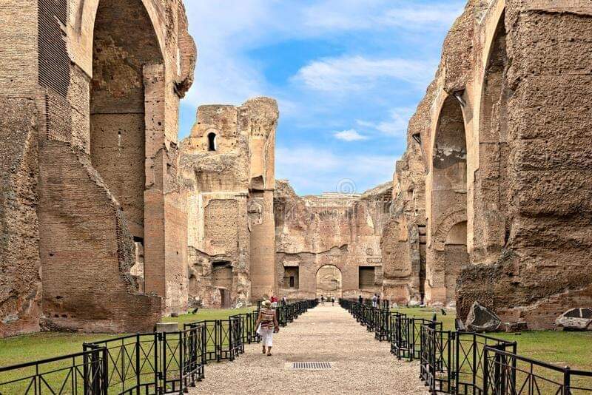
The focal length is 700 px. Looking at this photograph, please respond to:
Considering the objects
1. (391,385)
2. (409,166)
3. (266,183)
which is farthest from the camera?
(266,183)

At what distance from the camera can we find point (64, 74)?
13.1m

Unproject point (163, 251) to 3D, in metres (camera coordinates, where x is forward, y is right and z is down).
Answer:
(18.81, -3.56, 1.46)

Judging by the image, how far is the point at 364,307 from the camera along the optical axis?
18.4 m

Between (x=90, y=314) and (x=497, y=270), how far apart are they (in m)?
7.35

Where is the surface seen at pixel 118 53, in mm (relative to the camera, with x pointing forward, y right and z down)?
(19234, -4874, -3942)

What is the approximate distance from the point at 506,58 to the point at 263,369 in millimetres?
11757

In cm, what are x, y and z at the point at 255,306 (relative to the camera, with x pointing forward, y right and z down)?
(3388, -195, 526)

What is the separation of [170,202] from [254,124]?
18562 mm

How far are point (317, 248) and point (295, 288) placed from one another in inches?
120

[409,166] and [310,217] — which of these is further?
[310,217]

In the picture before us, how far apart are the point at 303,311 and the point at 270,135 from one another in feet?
45.4

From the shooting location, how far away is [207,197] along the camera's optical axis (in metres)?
34.2

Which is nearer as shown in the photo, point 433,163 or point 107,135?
point 107,135

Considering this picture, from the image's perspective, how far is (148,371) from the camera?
800 centimetres

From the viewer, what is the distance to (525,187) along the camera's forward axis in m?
12.2

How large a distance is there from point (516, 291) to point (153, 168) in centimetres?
1041

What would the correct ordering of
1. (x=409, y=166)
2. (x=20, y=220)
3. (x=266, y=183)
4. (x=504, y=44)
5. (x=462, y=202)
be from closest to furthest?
1. (x=20, y=220)
2. (x=504, y=44)
3. (x=462, y=202)
4. (x=409, y=166)
5. (x=266, y=183)

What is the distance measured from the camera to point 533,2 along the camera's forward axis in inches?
499

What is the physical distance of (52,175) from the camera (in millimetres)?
12508

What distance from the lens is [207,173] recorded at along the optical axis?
34.3m

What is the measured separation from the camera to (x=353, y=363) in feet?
30.4

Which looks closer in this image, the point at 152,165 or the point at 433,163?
the point at 152,165
